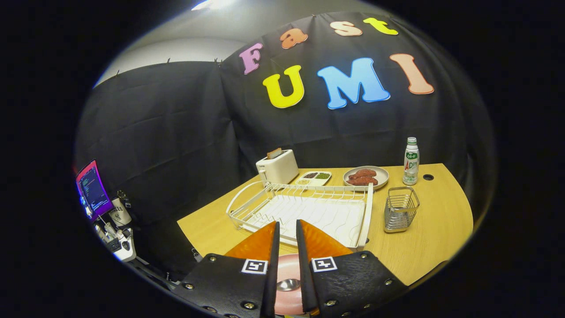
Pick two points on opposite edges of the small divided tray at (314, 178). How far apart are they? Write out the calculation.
Actual size ≈ 16.8 cm
Opposite edges: (297, 178), (330, 178)
Apparent size = 330 - 297 = 33 px
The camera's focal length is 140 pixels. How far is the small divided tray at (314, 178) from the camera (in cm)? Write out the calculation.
Depth = focal length · actual size / apparent size = 140 · 16.8 / 33 = 71.3 cm
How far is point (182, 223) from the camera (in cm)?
48.3
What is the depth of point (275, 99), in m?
0.902
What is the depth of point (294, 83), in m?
0.788
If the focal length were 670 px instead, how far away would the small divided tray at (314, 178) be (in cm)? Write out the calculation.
Depth = focal length · actual size / apparent size = 670 · 16.8 / 33 = 341.1 cm
